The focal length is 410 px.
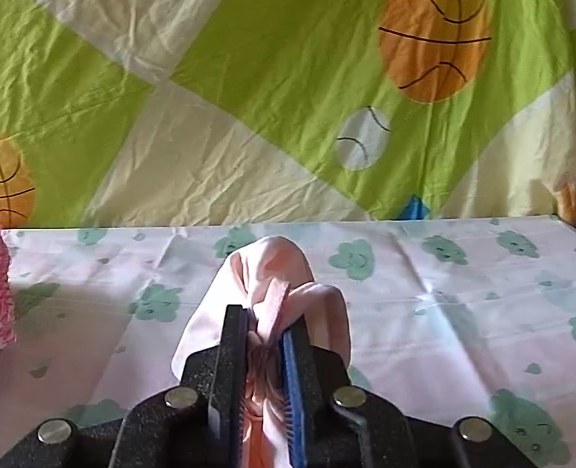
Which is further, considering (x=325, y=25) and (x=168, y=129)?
(x=168, y=129)

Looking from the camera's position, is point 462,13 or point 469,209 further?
point 469,209

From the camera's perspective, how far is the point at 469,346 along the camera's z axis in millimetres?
261

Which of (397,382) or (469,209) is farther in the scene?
(469,209)

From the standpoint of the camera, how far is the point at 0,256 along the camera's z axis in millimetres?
152

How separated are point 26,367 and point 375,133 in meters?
0.396

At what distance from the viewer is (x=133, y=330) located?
0.288 meters

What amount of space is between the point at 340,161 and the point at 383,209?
0.258 feet

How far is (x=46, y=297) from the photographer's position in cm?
32.6

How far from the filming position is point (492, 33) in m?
0.377

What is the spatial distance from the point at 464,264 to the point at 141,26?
394mm

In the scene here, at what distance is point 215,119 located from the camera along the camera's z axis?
0.424 meters

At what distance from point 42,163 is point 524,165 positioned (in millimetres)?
569

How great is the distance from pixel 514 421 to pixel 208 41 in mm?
409

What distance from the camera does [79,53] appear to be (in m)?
0.356

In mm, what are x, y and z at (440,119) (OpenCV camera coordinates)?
(172, -124, 423)

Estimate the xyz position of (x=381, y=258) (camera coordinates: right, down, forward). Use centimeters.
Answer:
(9.0, 2.4, 38.7)

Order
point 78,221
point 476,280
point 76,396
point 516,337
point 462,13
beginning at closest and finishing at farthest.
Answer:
1. point 76,396
2. point 516,337
3. point 476,280
4. point 462,13
5. point 78,221

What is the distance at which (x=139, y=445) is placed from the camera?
0.202 ft

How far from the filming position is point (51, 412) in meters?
0.205

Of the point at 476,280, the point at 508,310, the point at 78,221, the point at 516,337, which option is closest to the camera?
the point at 516,337

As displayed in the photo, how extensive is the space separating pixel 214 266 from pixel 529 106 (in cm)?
39.0

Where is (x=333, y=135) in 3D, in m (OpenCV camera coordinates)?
(0.049, -0.105, 0.432)
